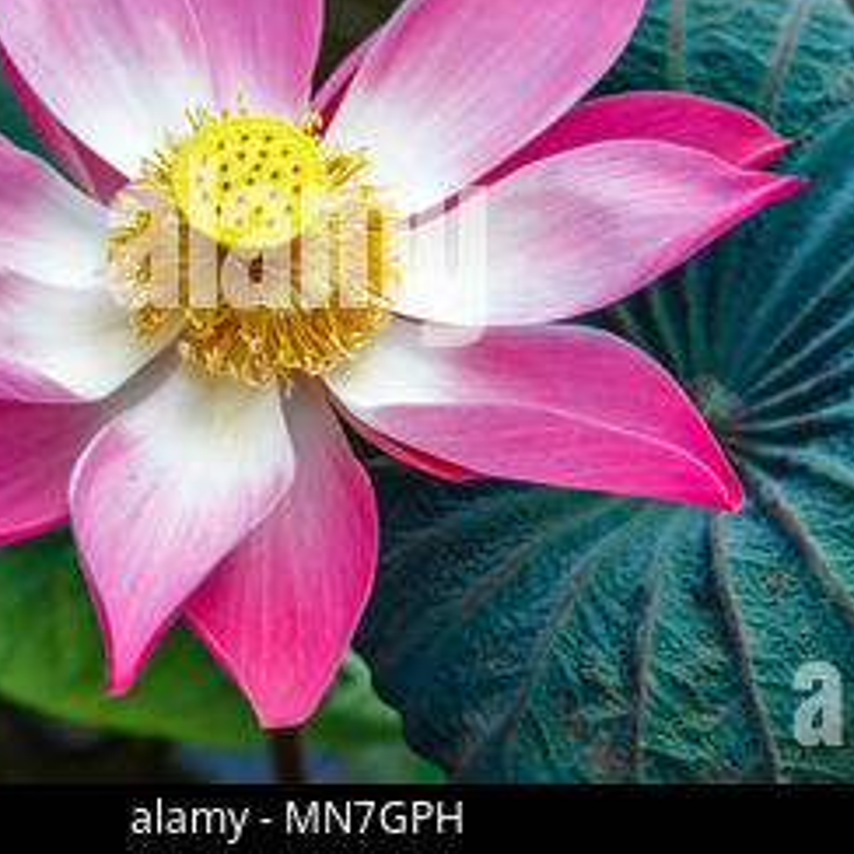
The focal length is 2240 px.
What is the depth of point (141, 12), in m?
0.452
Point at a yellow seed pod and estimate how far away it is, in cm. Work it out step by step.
Position in the image: (250, 180)
Edge pixels: (173, 173), (323, 187)
Size in pixels = sqrt((323 - 173)^2 + (187 - 173)^2) = 151 px
Physical size ≈ 3.0 cm
Distance from the camera = focal length * physical size / size in pixels = 2240 * 3.0 / 151 = 44.5 cm
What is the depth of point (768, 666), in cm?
43.9
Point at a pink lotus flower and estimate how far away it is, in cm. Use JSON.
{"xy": [267, 376], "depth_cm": 44.2}
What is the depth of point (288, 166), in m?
0.440
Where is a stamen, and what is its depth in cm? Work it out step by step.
Position in the image: (257, 246)
Edge pixels: (120, 197), (386, 295)
Size in pixels = sqrt((386 - 120)^2 + (295 - 197)^2) = 283 px
Physical size ≈ 5.6 cm
Distance from the camera = focal length * physical size / size in pixels = 2240 * 5.6 / 283 = 44.3 cm
